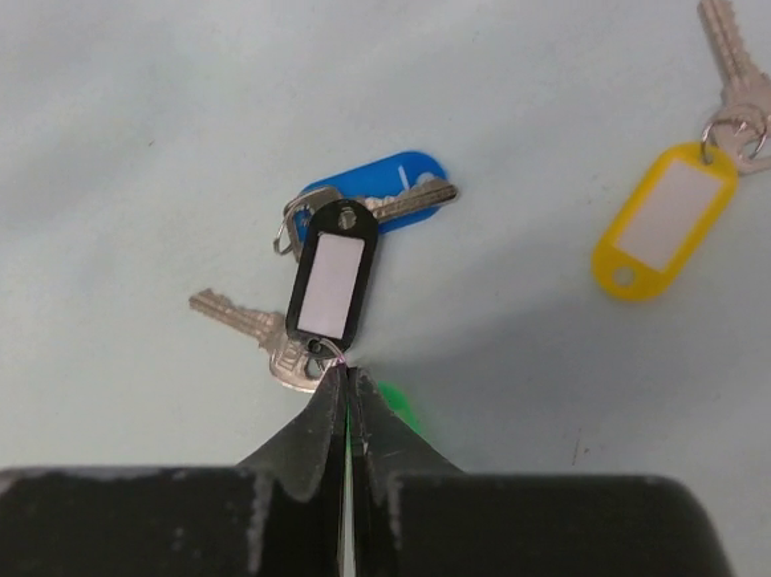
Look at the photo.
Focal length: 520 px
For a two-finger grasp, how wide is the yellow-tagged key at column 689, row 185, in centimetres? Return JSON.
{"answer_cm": 2.2}

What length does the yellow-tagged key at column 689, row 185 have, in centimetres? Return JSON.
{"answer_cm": 5.0}

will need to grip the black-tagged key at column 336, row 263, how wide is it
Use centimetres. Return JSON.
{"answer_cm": 2.2}

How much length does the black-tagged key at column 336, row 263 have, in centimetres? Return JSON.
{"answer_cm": 4.8}

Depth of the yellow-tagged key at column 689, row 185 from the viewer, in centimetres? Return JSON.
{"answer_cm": 14.3}

